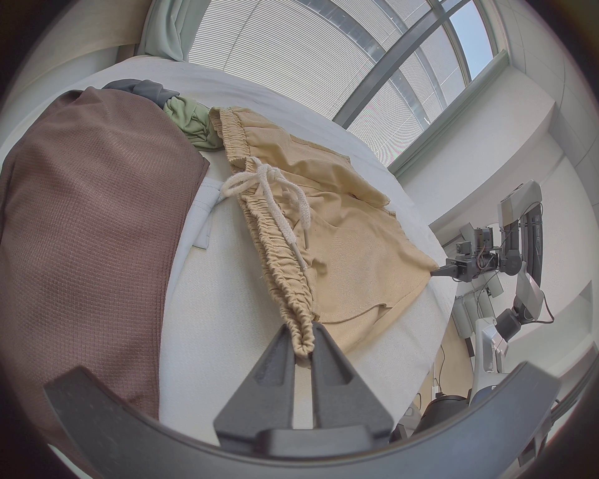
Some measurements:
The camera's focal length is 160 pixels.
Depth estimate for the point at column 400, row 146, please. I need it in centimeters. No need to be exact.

Around 155 centimeters.

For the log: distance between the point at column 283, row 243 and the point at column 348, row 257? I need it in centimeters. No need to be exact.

~14 centimeters

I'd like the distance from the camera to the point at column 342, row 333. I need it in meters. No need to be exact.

The depth is 0.15 meters.

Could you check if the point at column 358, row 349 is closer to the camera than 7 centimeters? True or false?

false

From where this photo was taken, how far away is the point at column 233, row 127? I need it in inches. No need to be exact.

About 7 inches.

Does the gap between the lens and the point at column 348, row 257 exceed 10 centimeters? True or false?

true

